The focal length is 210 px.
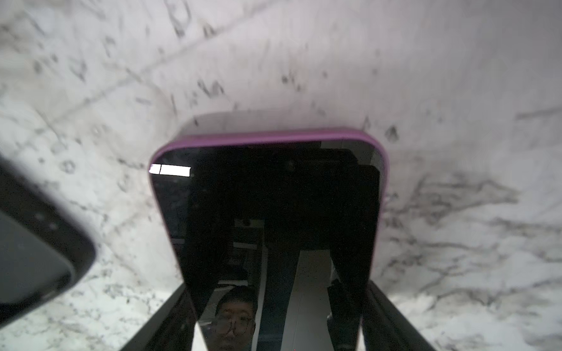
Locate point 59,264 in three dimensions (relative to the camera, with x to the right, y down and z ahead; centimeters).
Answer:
(-8.7, 3.3, 8.4)

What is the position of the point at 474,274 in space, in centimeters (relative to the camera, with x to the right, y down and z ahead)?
(8.3, 3.9, 9.2)

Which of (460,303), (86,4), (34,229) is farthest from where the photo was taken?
(460,303)

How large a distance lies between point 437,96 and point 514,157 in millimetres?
36

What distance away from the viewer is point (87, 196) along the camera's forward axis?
76 mm

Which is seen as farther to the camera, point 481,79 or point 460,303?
point 460,303

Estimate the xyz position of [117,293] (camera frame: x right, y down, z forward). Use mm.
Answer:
(-74, 50, 96)

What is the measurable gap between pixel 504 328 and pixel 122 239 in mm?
180

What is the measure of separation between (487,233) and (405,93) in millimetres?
65

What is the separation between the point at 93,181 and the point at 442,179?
4.74 inches

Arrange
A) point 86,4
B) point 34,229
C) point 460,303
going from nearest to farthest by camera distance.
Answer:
point 86,4 < point 34,229 < point 460,303

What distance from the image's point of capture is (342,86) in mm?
61

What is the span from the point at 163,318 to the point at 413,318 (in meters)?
0.110

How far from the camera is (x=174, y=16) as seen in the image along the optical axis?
54 mm

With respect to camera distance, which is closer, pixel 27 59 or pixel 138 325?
pixel 27 59

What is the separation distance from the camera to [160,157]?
0.208 ft

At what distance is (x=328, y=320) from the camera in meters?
0.095

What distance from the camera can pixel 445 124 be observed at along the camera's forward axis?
0.216 feet

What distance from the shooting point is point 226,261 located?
8.1 centimetres

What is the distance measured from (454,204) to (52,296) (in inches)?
6.47

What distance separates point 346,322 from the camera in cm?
9.4

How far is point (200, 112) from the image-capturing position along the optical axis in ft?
0.210

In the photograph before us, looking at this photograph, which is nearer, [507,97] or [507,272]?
[507,97]
